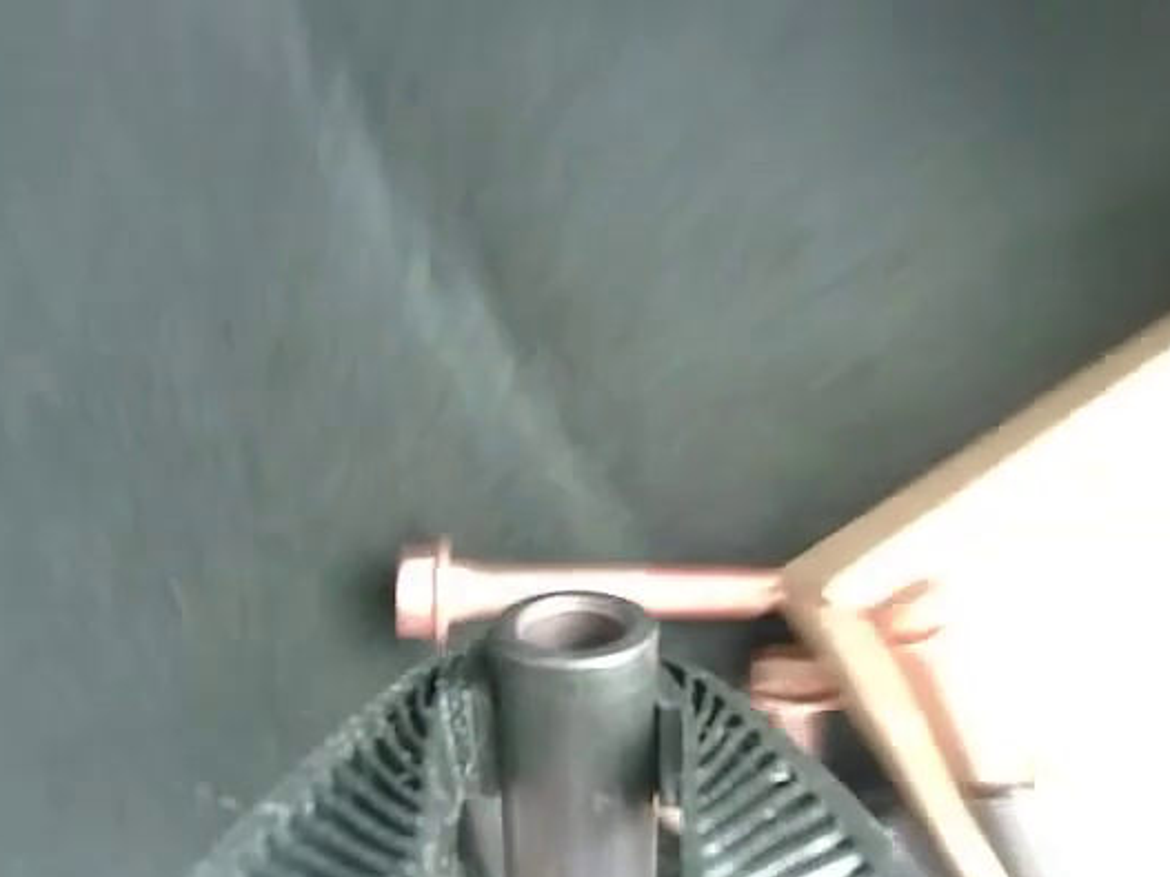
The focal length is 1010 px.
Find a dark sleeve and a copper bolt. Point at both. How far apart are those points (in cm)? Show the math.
Dark sleeve: pixel (565, 780), depth ≈ 12.2 cm
Copper bolt: pixel (704, 591), depth ≈ 21.5 cm
Gap in the image plane ≈ 3.1 cm
Depth gap = 21.5 - 12.2 = 9.3 cm
Straight-line distance = sqrt(gap in the image plane^2 + depth gap^2) = sqrt(3.1^2 + 9.3^2) = 9.8 cm
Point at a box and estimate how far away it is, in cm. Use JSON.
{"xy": [1100, 578], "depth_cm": 23.1}
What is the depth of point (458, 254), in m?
0.226
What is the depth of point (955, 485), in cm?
19.9
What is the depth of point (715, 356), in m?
0.232
